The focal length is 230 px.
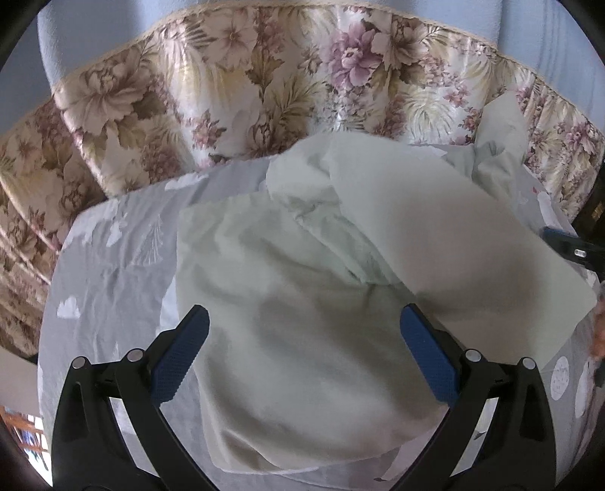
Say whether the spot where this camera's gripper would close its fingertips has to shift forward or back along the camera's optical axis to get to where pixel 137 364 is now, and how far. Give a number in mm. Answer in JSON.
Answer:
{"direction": "back", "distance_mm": 72}

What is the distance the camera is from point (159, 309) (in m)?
0.202

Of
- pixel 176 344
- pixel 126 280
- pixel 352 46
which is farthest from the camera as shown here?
pixel 352 46

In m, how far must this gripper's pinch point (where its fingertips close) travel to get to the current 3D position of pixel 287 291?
0.041

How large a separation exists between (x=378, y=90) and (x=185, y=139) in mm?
332

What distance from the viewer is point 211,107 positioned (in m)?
0.261

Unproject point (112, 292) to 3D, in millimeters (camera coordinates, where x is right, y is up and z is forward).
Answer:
(-233, -60, 212)

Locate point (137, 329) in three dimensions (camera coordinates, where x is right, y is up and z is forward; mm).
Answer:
(-172, -90, 187)

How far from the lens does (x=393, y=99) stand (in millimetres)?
395

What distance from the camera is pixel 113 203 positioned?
12.13 inches

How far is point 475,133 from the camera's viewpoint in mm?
366

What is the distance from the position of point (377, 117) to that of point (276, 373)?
43.1 centimetres

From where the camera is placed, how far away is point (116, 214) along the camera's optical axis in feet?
0.955

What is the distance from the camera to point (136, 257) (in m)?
0.240

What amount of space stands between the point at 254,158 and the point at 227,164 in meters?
0.054

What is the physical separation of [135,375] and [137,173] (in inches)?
16.32

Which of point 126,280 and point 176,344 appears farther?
point 126,280

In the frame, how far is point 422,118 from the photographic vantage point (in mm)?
410

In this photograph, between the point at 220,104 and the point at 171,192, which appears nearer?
the point at 220,104

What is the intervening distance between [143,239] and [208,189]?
11.4cm

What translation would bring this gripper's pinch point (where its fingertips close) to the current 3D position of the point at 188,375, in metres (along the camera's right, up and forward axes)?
(-0.100, -0.083, 0.034)

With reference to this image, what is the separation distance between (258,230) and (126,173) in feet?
1.028

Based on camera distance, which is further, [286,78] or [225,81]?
[286,78]

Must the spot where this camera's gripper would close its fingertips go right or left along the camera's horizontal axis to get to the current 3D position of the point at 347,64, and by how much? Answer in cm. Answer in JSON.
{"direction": "right", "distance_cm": 7.1}

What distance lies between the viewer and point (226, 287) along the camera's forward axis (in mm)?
179

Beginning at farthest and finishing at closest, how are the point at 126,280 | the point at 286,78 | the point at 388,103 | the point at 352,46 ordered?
the point at 388,103 > the point at 286,78 > the point at 352,46 > the point at 126,280

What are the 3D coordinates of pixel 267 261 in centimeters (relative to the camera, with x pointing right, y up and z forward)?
(-2.9, -1.5, 18.7)
